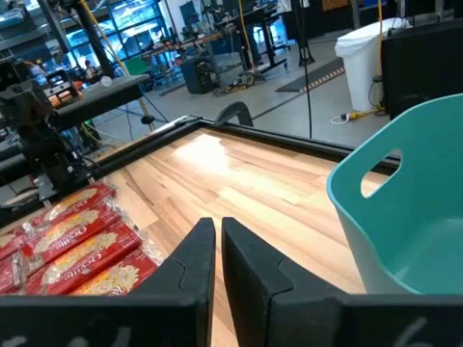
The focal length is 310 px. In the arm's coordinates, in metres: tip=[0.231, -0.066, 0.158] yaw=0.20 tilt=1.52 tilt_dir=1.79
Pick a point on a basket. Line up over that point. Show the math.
Basket: pixel (422, 227)
Where the gripper would land: below the picture
Gap right in the picture ≈ 0.158 m
Gap up in the picture ≈ 0.150 m
Picture right, in the arm's axes = (cos(yaw), sin(yaw)) = (cos(0.20), sin(0.20)) = (0.980, 0.199)
Picture up, in the arm's axes = (-sin(yaw), cos(yaw)) = (-0.199, 0.980)
Move = gap right × picture right + gap up × picture up = 0.158 × (0.980, 0.199) + 0.150 × (-0.199, 0.980) = (0.125, 0.178) m
Target = tip + move = (0.231, -0.066) + (0.125, 0.178) = (0.356, 0.112) m
Distance to move = √(0.125² + 0.178²) = 0.218 m
Lined up before moving (within 0.02 m)? 0.218 ≥ 0.02, so no
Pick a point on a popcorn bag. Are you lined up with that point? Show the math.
Popcorn bag: pixel (97, 253)
Where the gripper would land: below the picture
Gap right in the picture ≈ -0.200 m
Gap up in the picture ≈ 0.253 m
Picture right, in the arm's axes = (cos(yaw), sin(yaw)) = (cos(0.20), sin(0.20)) = (0.980, 0.199)
Picture up, in the arm's axes = (-sin(yaw), cos(yaw)) = (-0.199, 0.980)
Move = gap right × picture right + gap up × picture up = -0.200 × (0.980, 0.199) + 0.253 × (-0.199, 0.980) = (-0.246, 0.208) m
Target = tip + move = (0.231, -0.066) + (-0.246, 0.208) = (-0.015, 0.142) m
Distance to move = √((-0.246)² + 0.208²) = 0.322 m
Lined up (within 0.02 m)? 0.322 ≥ 0.02, so no
